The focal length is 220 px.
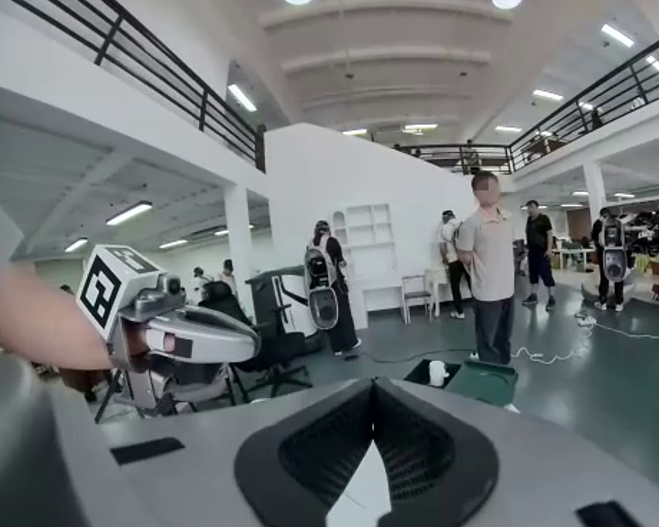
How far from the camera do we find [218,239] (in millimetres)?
6318

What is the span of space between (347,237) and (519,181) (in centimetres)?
463.1

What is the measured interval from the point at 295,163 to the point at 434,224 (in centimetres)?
261.4

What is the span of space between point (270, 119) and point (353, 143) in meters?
3.957

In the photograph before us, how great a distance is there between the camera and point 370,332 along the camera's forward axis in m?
2.898

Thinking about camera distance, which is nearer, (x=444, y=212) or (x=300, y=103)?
(x=444, y=212)

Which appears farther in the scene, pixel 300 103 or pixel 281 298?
pixel 300 103

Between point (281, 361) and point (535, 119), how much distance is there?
1018.2cm

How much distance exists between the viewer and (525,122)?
509.8 cm

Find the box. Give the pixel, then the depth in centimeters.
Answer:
(482, 385), 36.1 centimeters

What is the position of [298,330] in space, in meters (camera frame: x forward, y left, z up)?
(2.516, 0.376, -0.779)

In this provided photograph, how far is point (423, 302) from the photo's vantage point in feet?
11.177

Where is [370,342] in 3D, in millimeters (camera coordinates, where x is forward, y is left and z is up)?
(2592, -494, -1009)

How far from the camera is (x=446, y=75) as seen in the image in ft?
14.972

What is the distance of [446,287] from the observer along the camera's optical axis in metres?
3.338

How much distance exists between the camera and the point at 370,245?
11.313ft

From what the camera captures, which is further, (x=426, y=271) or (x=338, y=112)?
(x=338, y=112)

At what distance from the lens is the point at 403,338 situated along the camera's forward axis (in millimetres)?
2497
